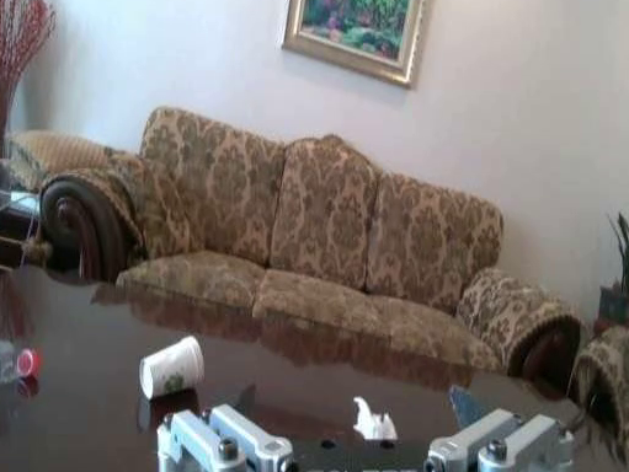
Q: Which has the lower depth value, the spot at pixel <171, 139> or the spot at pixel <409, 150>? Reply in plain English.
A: Comparing the spot at pixel <171, 139> and the spot at pixel <409, 150>, the smaller distance from the camera belongs to the spot at pixel <171, 139>.
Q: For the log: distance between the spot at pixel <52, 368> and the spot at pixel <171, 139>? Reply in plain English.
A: distance from the spot at pixel <52, 368> to the spot at pixel <171, 139> is roughly 1.55 m
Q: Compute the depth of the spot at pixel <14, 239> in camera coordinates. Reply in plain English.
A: The depth of the spot at pixel <14, 239> is 1.66 m.
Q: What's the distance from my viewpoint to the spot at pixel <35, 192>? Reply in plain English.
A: The spot at pixel <35, 192> lies at roughly 1.90 m from the camera.
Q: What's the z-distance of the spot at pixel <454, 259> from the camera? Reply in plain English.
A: In this image, the depth of the spot at pixel <454, 259> is roughly 2.22 m.
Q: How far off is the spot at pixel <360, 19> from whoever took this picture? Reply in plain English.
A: Relative to the camera, the spot at pixel <360, 19> sits at a depth of 2.44 m.
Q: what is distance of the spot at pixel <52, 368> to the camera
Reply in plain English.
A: The estimated depth of the spot at pixel <52, 368> from the camera is 0.75 m.
